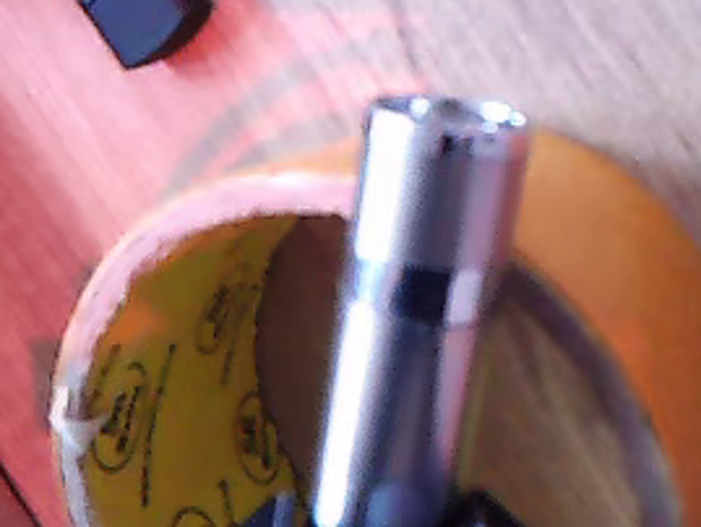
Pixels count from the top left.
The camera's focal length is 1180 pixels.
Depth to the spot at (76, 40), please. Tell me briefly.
The camera is 8.0 inches from the spot at (76, 40).

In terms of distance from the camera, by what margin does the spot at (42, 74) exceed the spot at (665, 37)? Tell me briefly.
About 1.9 inches.

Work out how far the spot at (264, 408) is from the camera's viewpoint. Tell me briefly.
Maybe 8.0 inches.

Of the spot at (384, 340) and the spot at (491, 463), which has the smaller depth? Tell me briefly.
The spot at (384, 340), I think.

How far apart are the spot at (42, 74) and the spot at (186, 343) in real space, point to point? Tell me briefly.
That's roughly 2.4 inches.

